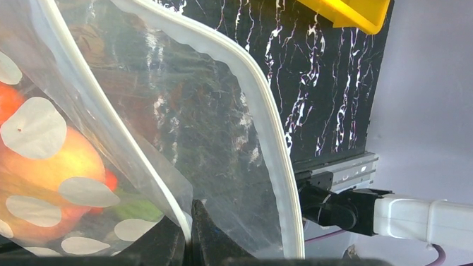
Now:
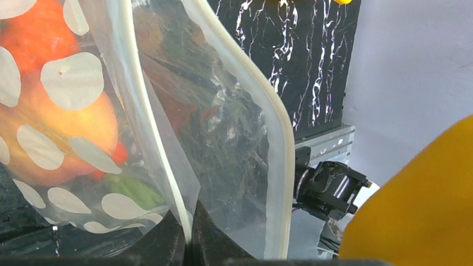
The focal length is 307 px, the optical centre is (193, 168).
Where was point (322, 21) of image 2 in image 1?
[349, 50]
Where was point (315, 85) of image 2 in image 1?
[339, 111]
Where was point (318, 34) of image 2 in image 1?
[345, 62]
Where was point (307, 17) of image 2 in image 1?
[334, 45]
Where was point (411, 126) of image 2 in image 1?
[438, 157]
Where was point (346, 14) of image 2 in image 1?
[373, 44]
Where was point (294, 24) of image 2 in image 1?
[321, 52]
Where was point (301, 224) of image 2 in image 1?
[321, 250]
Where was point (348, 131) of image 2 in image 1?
[371, 159]
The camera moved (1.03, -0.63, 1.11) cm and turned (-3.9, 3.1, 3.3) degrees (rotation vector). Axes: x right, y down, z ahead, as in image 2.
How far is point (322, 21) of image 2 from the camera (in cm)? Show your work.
Match in image 1: (349, 50)
Lens distortion: small
Corrected for the turn = (349, 50) rotated by (3.9, -3.1, -3.3) degrees = (325, 20)
Disparity in x = 325 − 322 = 3 px, too small to triangulate
Depth ≈ 52.6 cm
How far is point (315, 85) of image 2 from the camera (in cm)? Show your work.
Match in image 1: (339, 111)
Lens distortion: small
Corrected for the turn = (339, 111) rotated by (3.9, -3.1, -3.3) degrees = (317, 83)
Disparity in x = 317 − 315 = 2 px, too small to triangulate
Depth ≈ 57.0 cm
